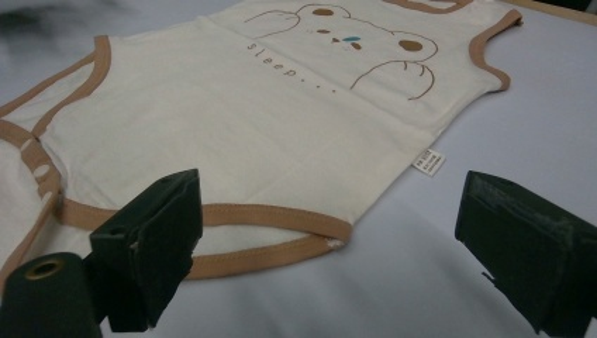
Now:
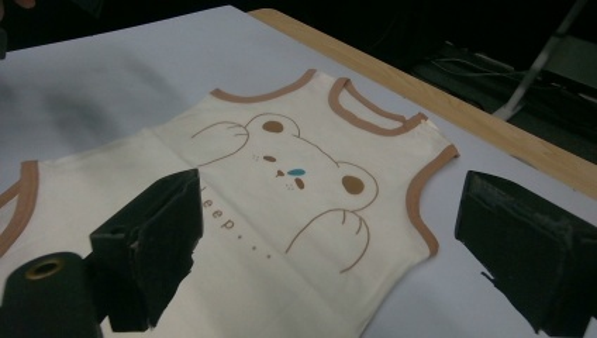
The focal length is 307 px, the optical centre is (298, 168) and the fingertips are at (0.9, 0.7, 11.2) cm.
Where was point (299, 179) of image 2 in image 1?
[355, 43]
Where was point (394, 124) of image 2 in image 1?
[448, 4]
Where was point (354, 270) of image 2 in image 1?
[422, 99]
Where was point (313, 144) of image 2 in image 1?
[365, 21]
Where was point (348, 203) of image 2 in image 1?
[408, 57]
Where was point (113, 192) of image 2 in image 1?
[179, 56]
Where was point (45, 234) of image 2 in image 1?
[122, 81]
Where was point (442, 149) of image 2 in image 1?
[503, 15]
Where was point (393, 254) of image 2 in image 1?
[462, 86]
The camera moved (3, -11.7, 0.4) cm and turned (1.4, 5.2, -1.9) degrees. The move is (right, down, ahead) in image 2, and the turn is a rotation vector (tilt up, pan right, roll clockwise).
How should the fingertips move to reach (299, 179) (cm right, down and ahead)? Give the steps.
Same point in image 1: (355, 43)
Lens distortion: small
Without the rotation = (355, 43) rotated by (-1.4, -5.2, 1.9) degrees = (330, 55)
Parallax in y = 55 - 179 = -124 px
Pixels from centre = 55 - 168 = -113 px
Depth = (focal length * move down - pixels from centre * move ahead) / parallax = (307 * (-11.7) - (-113) * 0.4) / (-124) = (-3591.9 - (-45.2)) / (-124) = -3546.7 / (-124) = 28.6 cm
Right of the camera = (x - centre x) * depth / focal length = (299 - 298) * 28.6 / 307 = 0.1 cm
Down from the camera = (y - centre y) * depth / focal length = (179 - 168) * 28.6 / 307 = 1.0 cm
Offset = (right, down, depth) - fingertips = (0.1, 1.0, 28.6) - (0.9, 0.7, 11.2) = (-0.8, 0.3, 17.4) cm
Is that point where the fingertips would close? no
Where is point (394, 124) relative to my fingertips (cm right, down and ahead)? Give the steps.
Same point in image 1: (448, 4)
Lens distortion: small
Without the rotation = (448, 4) rotated by (-1.4, -5.2, 1.9) degrees = (418, 24)
Parallax in y = 24 - 124 = -100 px
Pixels from centre = 24 - 168 = -144 px
Depth = (focal length * move down - pixels from centre * move ahead) / parallax = (307 * (-11.7) - (-144) * 0.4) / (-100) = (-3591.9 - (-57.6)) / (-100) = -3534.3 / (-100) = 35.3 cm
Right of the camera: about 11.2 cm
Down from the camera: about -5.1 cm
Offset = (right, down, depth) - fingertips = (11.2, -5.1, 35.3) - (0.9, 0.7, 11.2) = (10.3, -5.8, 24.1) cm
Is that point where the fingertips would close? no
